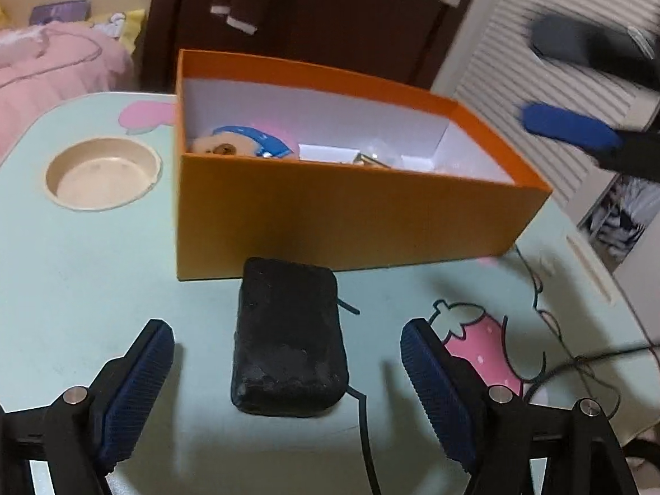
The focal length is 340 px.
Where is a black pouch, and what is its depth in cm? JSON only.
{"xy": [289, 369], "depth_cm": 10.8}
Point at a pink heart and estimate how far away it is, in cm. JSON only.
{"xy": [143, 114], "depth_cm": 24.7}
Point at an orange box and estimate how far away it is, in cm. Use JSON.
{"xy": [472, 195], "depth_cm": 15.9}
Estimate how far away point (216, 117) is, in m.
0.222
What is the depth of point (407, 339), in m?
0.105
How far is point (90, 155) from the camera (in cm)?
20.9
